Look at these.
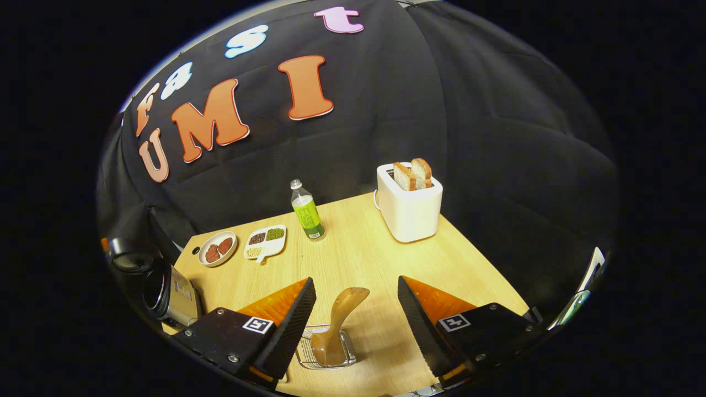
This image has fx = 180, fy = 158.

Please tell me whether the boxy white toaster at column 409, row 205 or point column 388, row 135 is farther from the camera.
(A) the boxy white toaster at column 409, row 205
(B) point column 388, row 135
(B)
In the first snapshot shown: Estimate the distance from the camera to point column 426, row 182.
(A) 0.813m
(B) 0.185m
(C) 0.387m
(C)
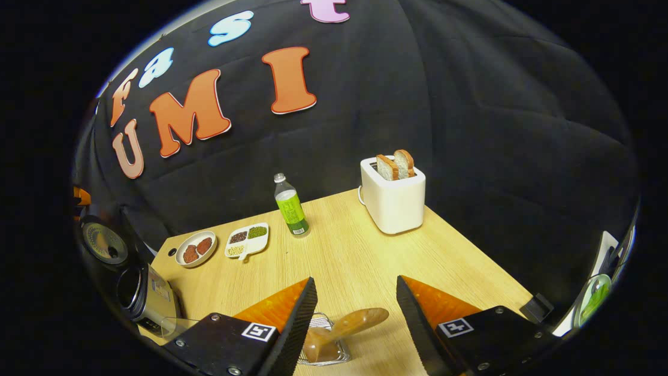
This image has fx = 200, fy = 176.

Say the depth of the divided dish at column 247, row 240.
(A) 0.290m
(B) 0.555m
(B)
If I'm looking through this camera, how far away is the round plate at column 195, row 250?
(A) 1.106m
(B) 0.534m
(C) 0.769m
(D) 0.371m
(B)
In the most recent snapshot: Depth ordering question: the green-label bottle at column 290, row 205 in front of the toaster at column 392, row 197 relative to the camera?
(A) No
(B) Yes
(A)
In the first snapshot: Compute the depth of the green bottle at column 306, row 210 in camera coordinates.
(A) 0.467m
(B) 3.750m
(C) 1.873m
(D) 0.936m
(A)
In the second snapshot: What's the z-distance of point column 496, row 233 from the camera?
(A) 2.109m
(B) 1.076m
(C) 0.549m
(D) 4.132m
(C)
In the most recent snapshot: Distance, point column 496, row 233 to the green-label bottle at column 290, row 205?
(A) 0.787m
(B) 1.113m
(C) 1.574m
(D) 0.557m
(A)
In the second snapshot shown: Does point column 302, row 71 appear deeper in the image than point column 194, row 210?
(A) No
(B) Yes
(A)
